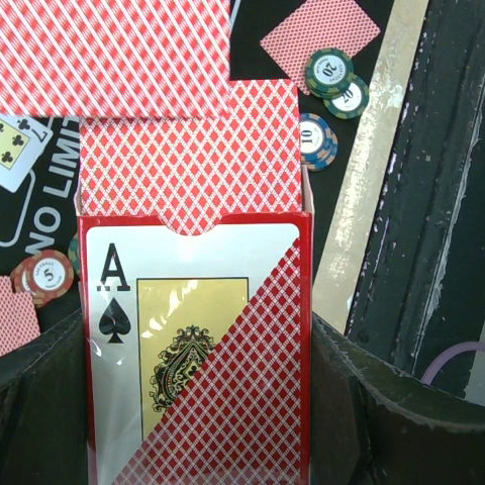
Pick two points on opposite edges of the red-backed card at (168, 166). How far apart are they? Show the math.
Physical size ~ 6.1 cm
Opposite edges: (81, 186), (297, 139)
Size in the image = sqrt((297 - 81)**2 + (186 - 139)**2) = 221 px
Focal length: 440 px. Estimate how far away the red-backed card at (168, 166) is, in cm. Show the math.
Distance = focal length * physical size / size in the image = 440 * 6.1 / 221 = 12.1 cm
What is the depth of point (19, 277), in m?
0.357
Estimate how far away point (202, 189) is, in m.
0.119
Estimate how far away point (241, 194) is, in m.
0.119
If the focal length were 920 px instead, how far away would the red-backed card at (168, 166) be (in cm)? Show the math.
Distance = focal length * physical size / size in the image = 920 * 6.1 / 221 = 25.4 cm
